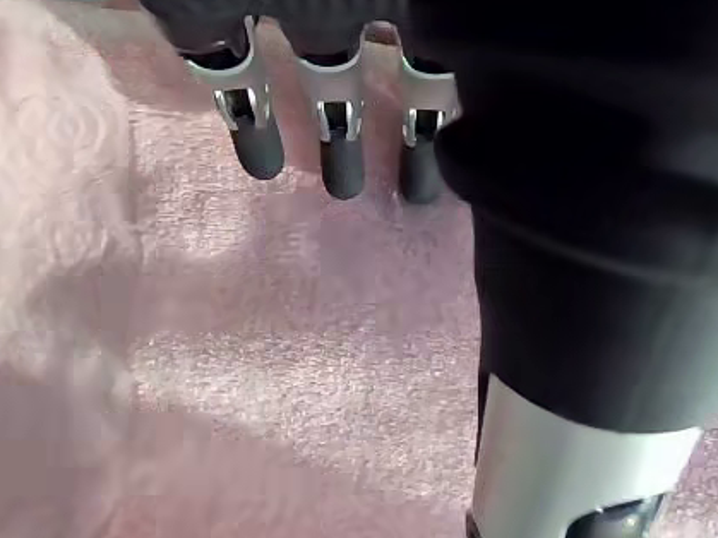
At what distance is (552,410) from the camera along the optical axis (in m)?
0.067

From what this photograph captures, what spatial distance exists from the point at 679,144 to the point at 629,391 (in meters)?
0.032

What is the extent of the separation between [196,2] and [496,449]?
9.1 centimetres

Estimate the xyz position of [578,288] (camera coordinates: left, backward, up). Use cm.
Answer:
(-2.6, -5.8, -0.2)

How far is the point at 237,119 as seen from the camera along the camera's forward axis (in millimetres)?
156

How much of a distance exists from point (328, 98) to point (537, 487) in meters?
0.121

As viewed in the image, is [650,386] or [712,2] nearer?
[712,2]

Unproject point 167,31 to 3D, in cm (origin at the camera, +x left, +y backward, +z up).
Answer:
(3.8, -11.3, 4.8)

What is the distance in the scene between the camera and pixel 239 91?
15.0 centimetres

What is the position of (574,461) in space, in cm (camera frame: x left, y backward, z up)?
(-3.0, -6.9, -2.7)

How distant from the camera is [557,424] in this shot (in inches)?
2.67

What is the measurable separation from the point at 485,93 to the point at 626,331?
0.107 feet

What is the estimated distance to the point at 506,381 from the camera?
7.3 centimetres

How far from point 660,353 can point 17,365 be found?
0.192 meters

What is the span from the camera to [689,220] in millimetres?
47

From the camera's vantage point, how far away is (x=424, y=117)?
0.152m

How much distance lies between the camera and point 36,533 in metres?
0.179

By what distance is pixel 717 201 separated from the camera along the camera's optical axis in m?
0.047
